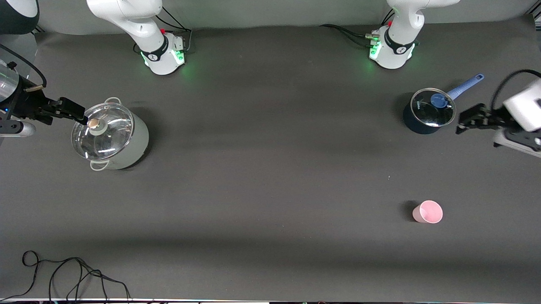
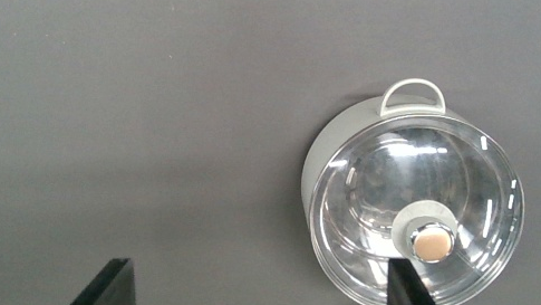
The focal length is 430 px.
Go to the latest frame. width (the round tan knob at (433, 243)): 4 centimeters
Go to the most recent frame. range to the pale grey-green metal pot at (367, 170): 58 centimeters
